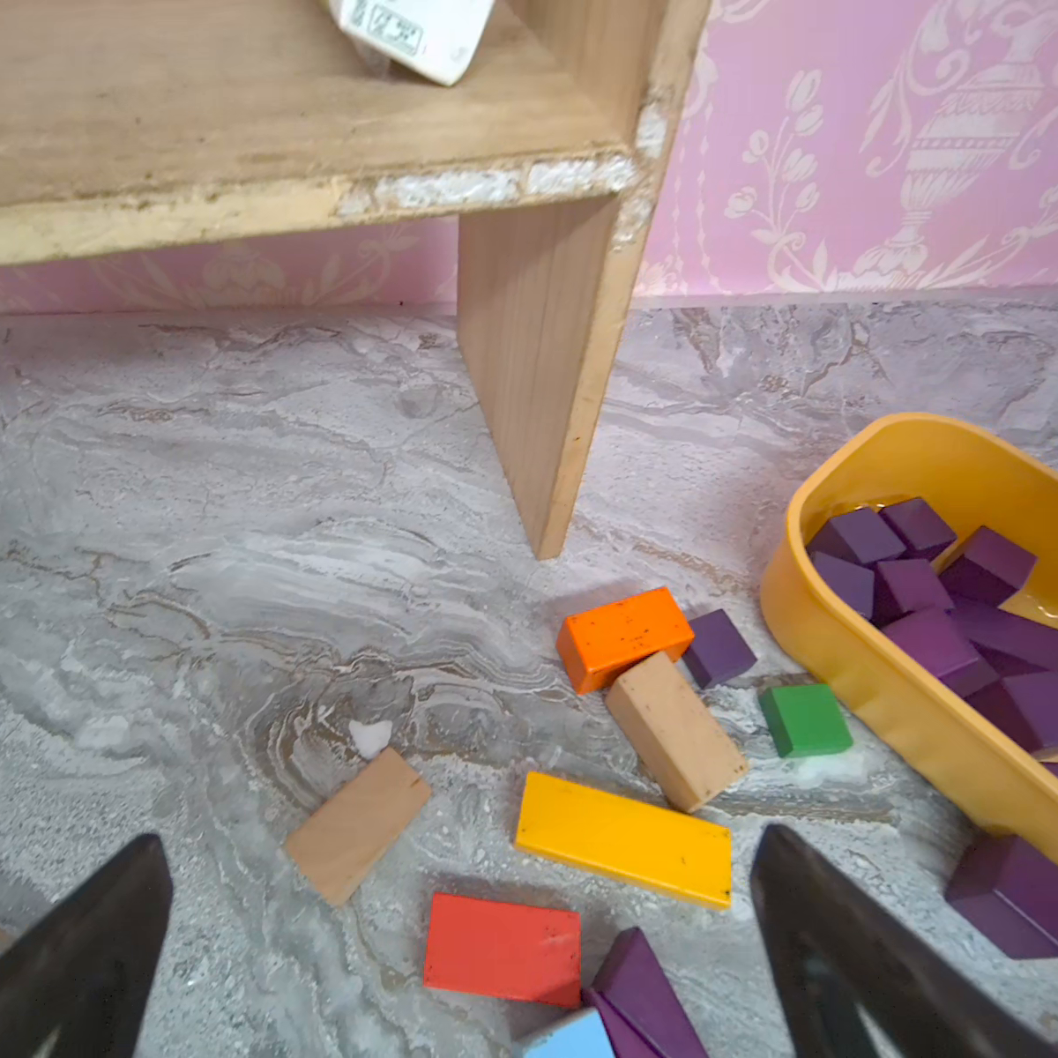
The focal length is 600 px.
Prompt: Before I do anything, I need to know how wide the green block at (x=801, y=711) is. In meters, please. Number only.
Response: 0.035

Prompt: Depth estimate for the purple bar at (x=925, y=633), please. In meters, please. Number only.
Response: 0.289

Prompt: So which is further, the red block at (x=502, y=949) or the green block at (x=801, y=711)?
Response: green block

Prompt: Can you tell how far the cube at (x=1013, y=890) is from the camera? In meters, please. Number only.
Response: 0.236

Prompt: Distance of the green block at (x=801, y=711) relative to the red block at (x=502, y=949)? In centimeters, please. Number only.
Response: 17.4

